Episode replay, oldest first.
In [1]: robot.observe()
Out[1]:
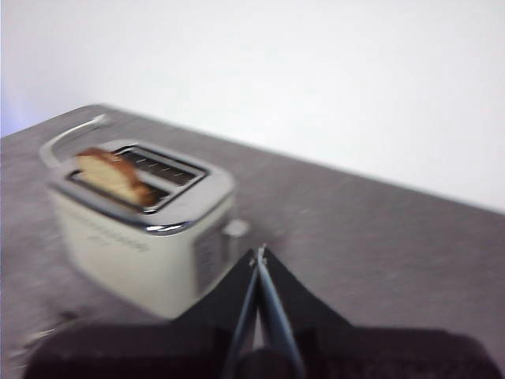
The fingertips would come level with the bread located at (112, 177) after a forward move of 30.9 cm.
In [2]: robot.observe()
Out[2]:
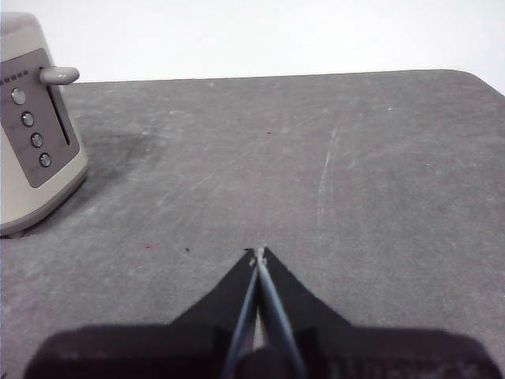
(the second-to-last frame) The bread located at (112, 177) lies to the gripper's left.
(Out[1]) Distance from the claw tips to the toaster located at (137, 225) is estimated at 32.0 cm.
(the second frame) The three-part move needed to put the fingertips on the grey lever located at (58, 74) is 18.4 cm to the left, 5.1 cm up and 24.0 cm forward.
